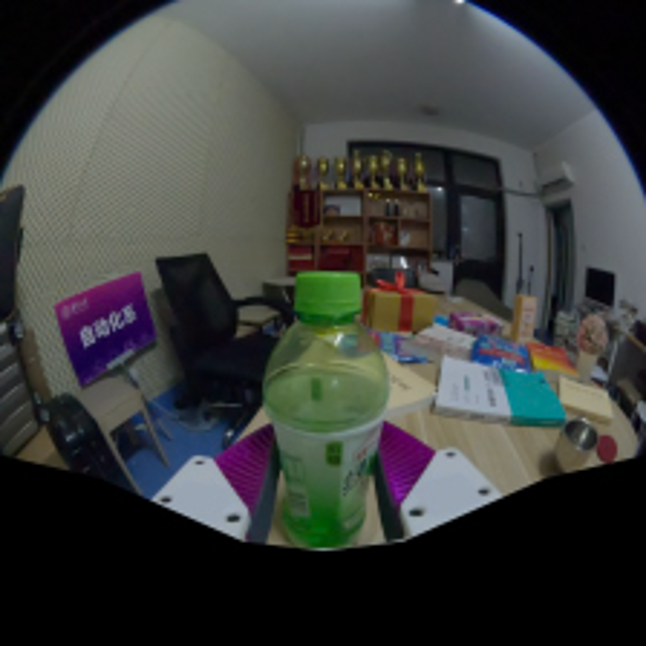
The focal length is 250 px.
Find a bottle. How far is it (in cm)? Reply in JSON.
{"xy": [324, 405], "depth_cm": 8.7}
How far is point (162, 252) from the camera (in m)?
1.246
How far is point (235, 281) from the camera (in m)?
2.105
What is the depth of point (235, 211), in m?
1.912
